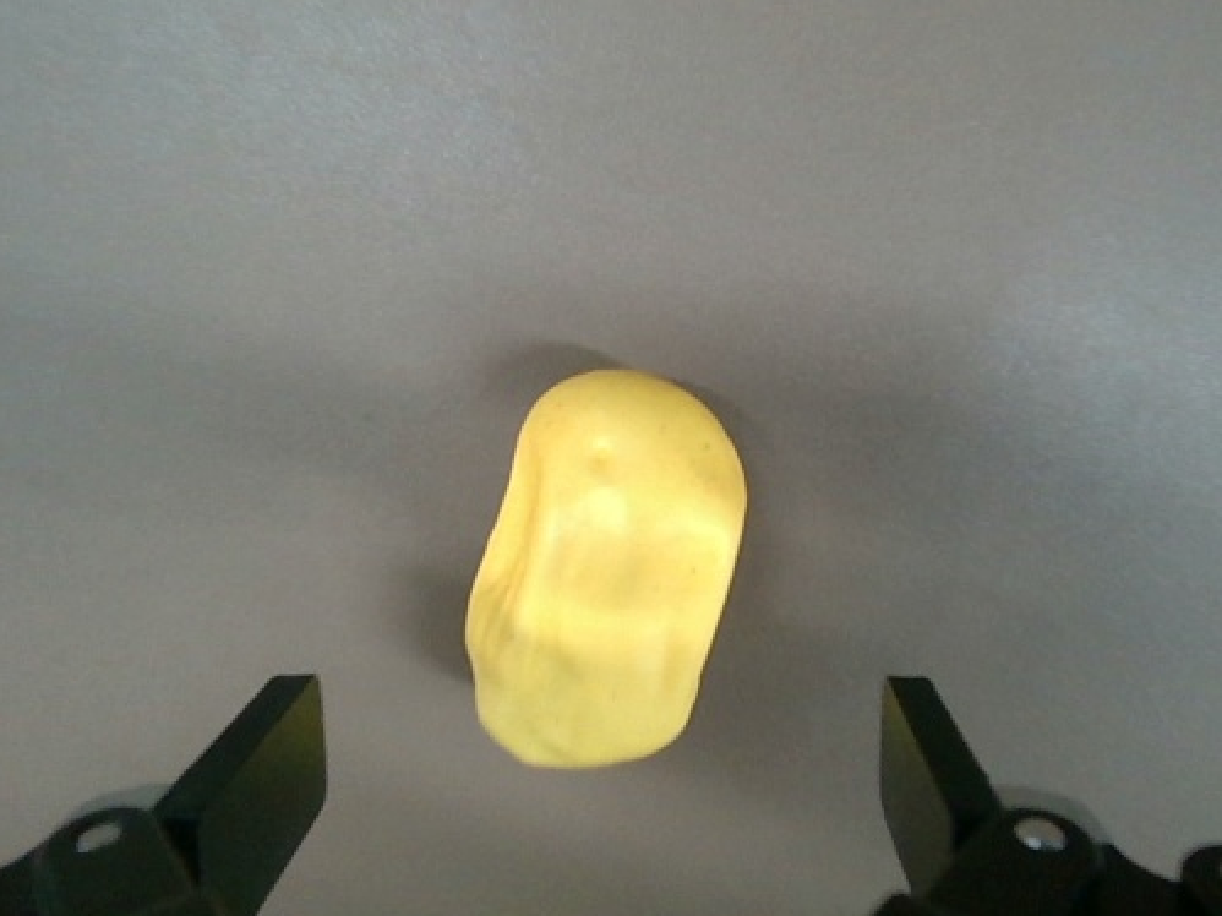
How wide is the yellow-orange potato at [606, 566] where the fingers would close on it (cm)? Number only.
4.8

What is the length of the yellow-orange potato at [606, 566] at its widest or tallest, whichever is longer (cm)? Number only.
7.8

